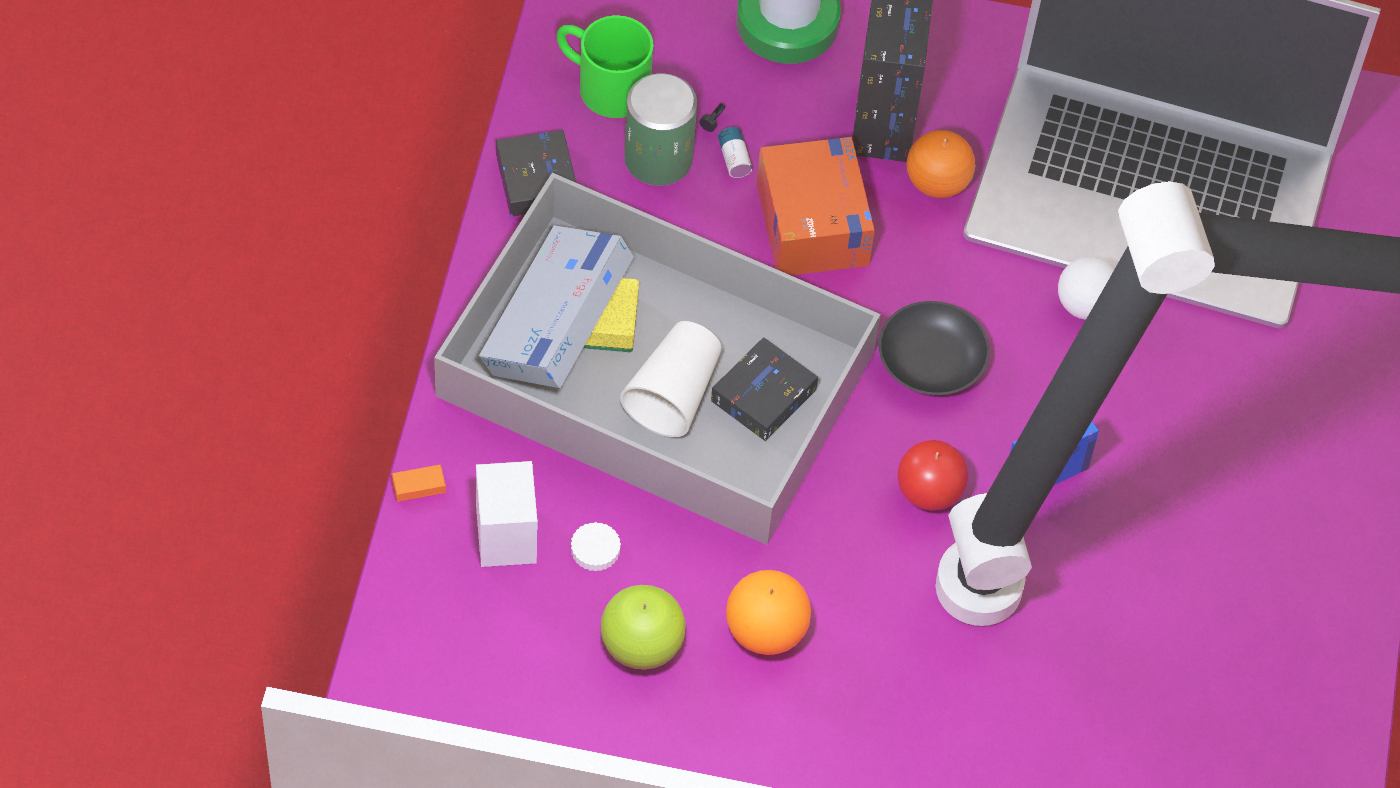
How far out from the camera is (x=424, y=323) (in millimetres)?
4495

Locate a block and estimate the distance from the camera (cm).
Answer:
[418, 483], 357.0 cm

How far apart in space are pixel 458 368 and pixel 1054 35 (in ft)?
2.537

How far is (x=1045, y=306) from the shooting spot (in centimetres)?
374.0

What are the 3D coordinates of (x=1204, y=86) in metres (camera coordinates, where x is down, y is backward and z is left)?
(-0.333, -3.829, -0.547)

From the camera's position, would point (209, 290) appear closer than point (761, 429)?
No

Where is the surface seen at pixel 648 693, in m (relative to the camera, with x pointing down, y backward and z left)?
(0.295, -3.475, 0.051)

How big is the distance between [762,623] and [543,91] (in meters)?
0.728

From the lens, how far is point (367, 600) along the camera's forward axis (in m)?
3.515

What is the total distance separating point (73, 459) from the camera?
4364 millimetres

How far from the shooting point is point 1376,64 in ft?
15.710

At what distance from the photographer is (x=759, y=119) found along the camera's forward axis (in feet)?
12.633

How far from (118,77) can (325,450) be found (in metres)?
0.643

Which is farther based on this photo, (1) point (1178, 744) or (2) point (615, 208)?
(2) point (615, 208)

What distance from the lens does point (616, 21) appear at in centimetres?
381.8

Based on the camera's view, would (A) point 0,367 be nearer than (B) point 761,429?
No

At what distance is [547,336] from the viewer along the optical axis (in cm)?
358.1

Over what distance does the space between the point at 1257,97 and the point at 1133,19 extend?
0.163 meters
